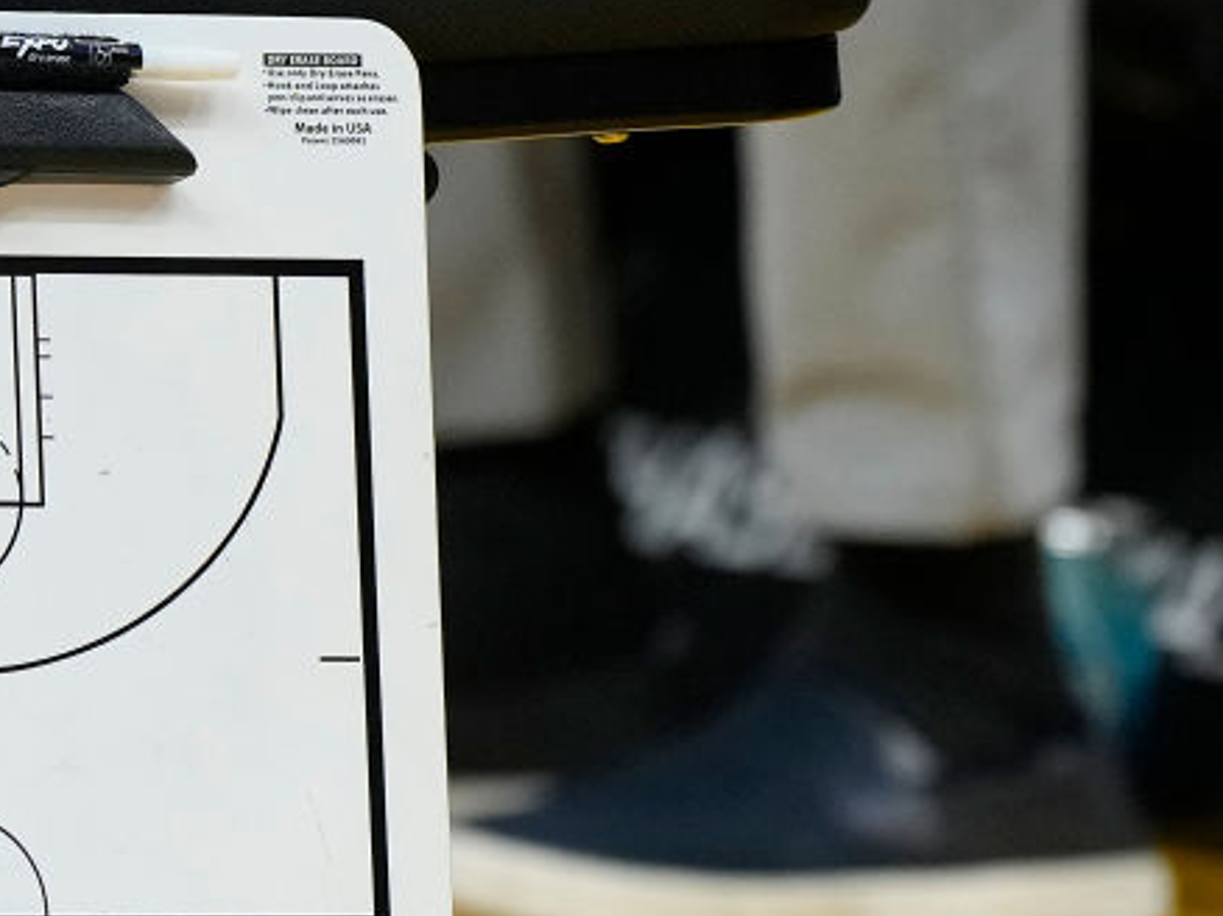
The physical width of the dark sock near (950, 643) comes out to 0.08 m.
Of the dark sock near (950, 643) and the dry erase marker near (6, 54), the lower depth value goes to the dry erase marker.
